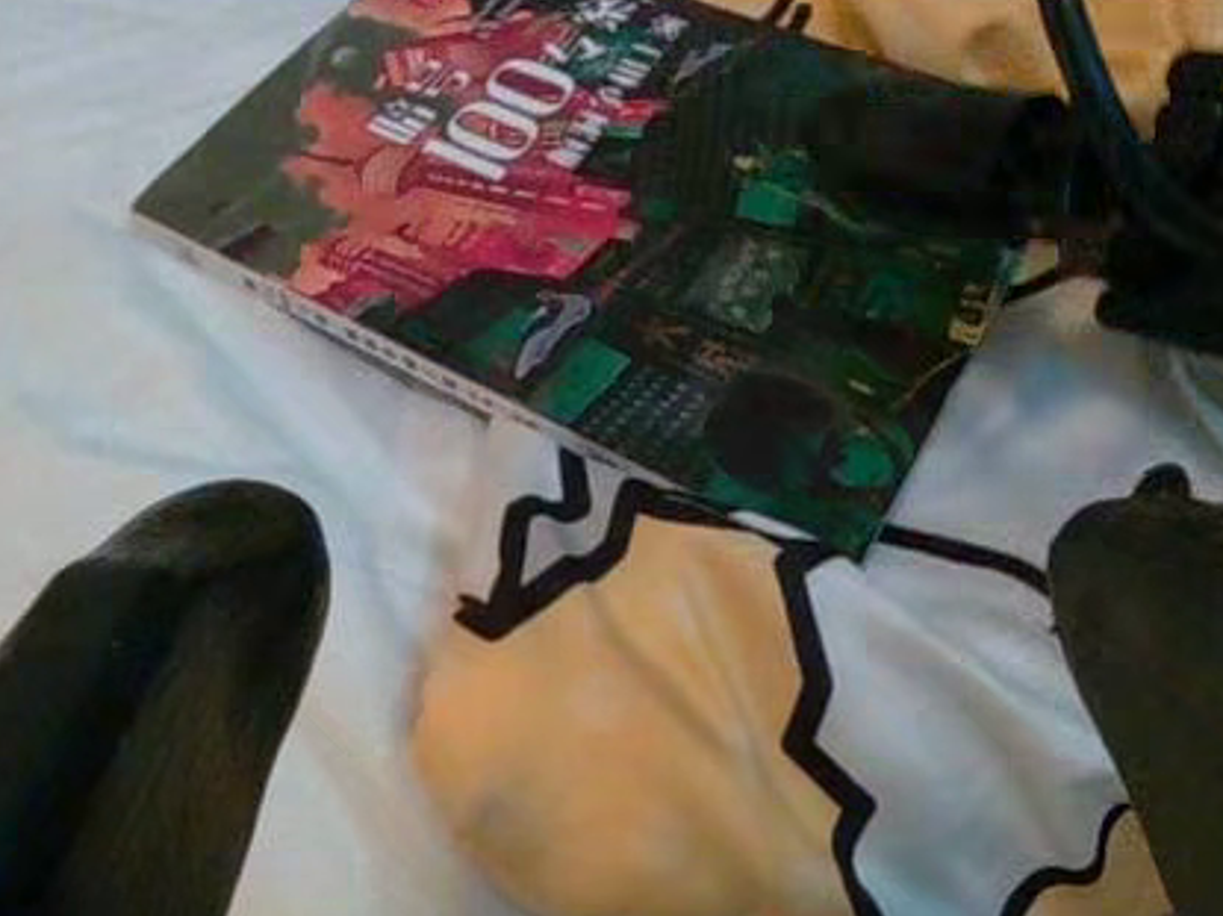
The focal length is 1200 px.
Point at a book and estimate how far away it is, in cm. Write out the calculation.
Pixel: (528, 178)
Edges: (274, 71), (964, 352)
Size in pixels = √((964 - 274)² + (352 - 71)²) = 745 px
True size ≈ 19.7 cm
Depth = focal length · true size / size in pixels = 1200 · 19.7 / 745 = 31.7 cm
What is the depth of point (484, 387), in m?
0.267
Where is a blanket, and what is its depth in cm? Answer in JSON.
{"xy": [691, 723], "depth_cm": 22.4}
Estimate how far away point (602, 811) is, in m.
0.215
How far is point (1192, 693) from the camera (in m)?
0.081
